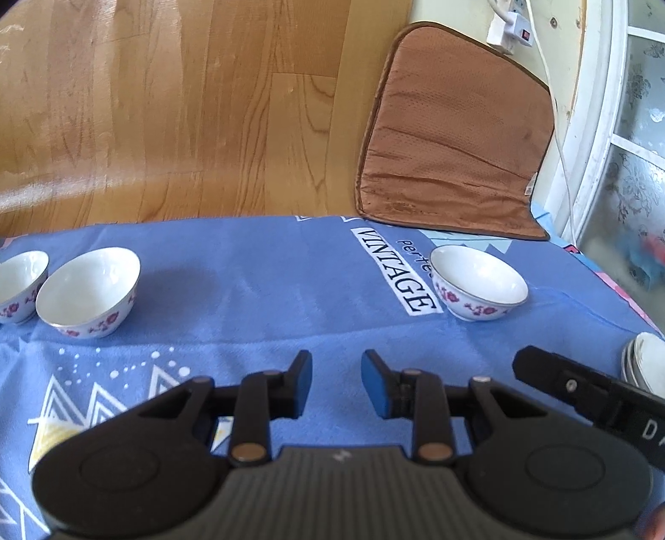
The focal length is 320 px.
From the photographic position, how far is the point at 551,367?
111 millimetres

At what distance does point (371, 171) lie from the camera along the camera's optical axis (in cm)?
45.0

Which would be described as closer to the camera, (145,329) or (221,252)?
(145,329)

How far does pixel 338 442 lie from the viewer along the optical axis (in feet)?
0.490

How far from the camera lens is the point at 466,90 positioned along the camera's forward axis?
39.3 cm

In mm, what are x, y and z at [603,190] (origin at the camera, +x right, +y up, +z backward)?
(567, 177, -465)

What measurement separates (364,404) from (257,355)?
75 mm

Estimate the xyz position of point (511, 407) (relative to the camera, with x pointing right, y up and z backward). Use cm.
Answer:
(5.3, -4.1, -7.7)

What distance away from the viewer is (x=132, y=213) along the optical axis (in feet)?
1.197

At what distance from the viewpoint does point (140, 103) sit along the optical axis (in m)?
0.330

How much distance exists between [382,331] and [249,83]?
0.355 meters

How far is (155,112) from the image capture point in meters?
0.344

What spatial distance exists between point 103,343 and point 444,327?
26.0 centimetres

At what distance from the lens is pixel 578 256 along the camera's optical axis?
42.3cm

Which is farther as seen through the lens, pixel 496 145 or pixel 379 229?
pixel 496 145

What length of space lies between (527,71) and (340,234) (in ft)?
1.454

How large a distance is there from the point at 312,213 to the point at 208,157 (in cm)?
17.1

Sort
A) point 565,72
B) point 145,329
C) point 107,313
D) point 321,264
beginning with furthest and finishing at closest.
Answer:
point 565,72 → point 321,264 → point 145,329 → point 107,313

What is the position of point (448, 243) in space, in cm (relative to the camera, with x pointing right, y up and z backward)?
(14.7, 3.4, -38.4)

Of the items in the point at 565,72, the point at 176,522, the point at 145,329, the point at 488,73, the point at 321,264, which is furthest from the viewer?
the point at 565,72

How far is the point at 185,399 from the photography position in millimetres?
83

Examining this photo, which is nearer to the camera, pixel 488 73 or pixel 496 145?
pixel 488 73

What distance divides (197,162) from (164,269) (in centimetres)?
20.3
